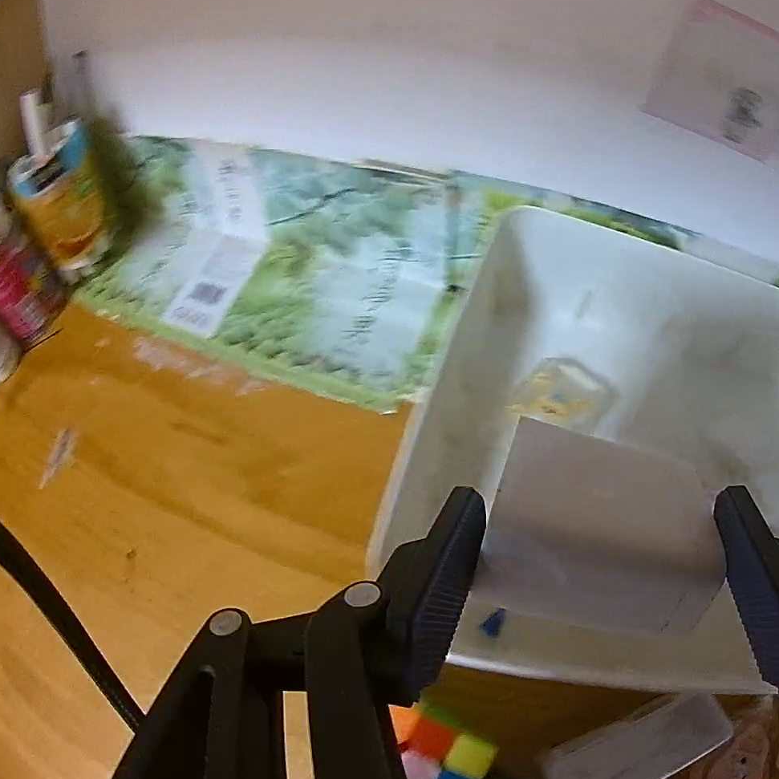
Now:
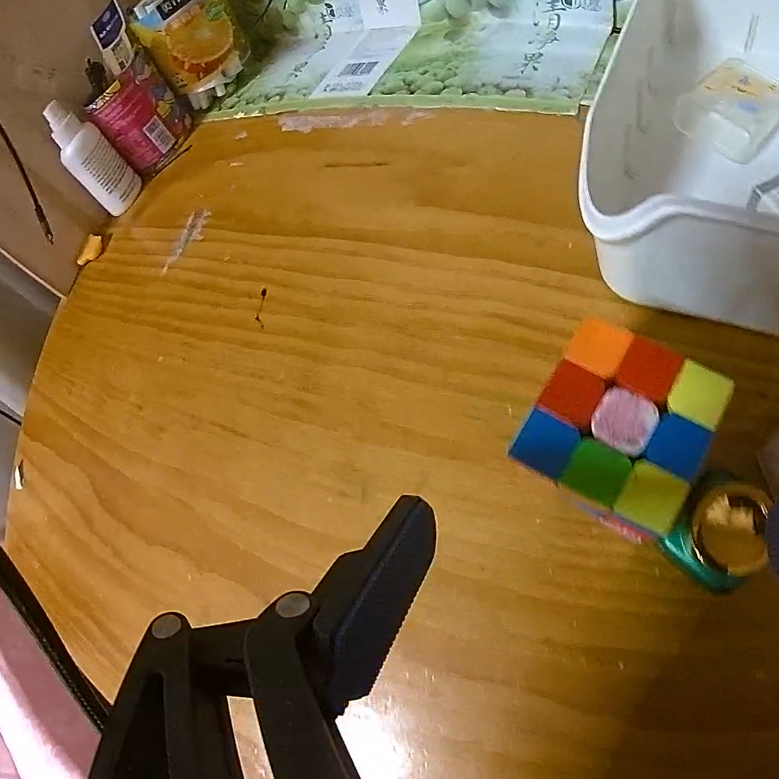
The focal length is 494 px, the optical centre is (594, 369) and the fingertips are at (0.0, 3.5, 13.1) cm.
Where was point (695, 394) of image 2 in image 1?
[465, 758]
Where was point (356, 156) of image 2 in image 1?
[200, 422]
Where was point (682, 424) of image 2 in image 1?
[455, 778]
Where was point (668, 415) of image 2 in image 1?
[445, 771]
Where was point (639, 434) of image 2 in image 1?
out of view
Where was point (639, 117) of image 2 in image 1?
[451, 434]
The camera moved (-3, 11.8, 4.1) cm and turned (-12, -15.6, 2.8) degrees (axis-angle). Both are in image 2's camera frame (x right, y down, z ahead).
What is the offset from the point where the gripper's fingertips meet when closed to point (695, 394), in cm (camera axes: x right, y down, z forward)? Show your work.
In image 1: (465, 758)
Lens distortion: too large to triangulate
Depth by eye ≈ 14.9 cm
Right of the camera = (x - centre x) · depth / focal length = (695 - 594) · 14.9 / 494 = 3.0 cm
Down from the camera = (y - centre y) · depth / focal length = (394 - 369) · 14.9 / 494 = 0.8 cm
From the fingertips = (right, down, depth) - fingertips = (3.0, 0.8, 14.9) - (0.0, 3.5, 13.1) = (3.0, -2.7, 1.8) cm
Between the fingers? no
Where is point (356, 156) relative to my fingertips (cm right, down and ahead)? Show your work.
In image 1: (200, 422)
Lens distortion: too large to triangulate
Depth by eye ≈ 25.7 cm
Right of the camera ≈ -14.6 cm
Down from the camera ≈ -13.1 cm
From the fingertips = (right, down, depth) - fingertips = (-14.6, -13.1, 25.7) - (0.0, 3.5, 13.1) = (-14.6, -16.6, 12.6) cm
Between the fingers? no
